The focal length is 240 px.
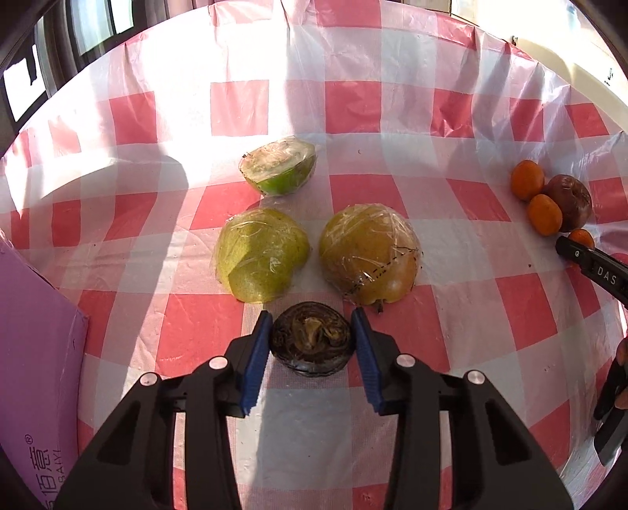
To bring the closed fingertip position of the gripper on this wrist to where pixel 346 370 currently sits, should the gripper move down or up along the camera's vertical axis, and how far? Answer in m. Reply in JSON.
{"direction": "down", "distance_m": 0.022}

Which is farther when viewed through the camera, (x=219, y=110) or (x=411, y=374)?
(x=219, y=110)

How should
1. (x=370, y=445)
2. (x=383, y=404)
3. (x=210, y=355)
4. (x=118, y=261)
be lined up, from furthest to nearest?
(x=118, y=261) → (x=210, y=355) → (x=370, y=445) → (x=383, y=404)

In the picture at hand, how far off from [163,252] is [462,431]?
20.8 cm

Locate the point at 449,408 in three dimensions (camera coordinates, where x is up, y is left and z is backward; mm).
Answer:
(-54, -49, -64)

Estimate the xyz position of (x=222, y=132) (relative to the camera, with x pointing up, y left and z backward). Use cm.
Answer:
(11.9, 8.5, -19.5)

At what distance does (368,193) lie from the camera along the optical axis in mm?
188

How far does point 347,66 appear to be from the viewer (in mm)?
164

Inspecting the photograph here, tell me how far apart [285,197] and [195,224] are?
77mm

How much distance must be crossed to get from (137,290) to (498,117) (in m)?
0.388

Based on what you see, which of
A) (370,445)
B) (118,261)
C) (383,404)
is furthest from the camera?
(118,261)

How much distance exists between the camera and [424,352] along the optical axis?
0.378 feet

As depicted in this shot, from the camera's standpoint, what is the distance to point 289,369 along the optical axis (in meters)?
0.115

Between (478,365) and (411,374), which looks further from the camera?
(478,365)

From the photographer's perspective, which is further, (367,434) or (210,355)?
(210,355)

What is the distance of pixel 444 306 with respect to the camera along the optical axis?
130 mm

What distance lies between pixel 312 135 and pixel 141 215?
0.608 ft

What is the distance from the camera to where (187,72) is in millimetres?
142

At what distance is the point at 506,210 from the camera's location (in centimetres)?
17.7

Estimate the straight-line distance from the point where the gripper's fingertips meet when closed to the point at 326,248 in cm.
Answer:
4.1

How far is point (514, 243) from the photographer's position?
0.509 feet

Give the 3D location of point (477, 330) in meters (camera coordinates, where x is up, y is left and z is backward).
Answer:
(-0.044, -0.101, -0.119)

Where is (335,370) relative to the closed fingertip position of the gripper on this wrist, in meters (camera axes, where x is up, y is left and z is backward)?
(-0.017, -0.011, 0.027)

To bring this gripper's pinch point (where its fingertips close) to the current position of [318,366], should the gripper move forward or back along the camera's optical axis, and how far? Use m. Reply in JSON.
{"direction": "back", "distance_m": 0.030}

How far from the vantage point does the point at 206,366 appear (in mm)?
74

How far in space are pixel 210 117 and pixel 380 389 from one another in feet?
0.779

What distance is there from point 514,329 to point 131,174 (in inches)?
14.24
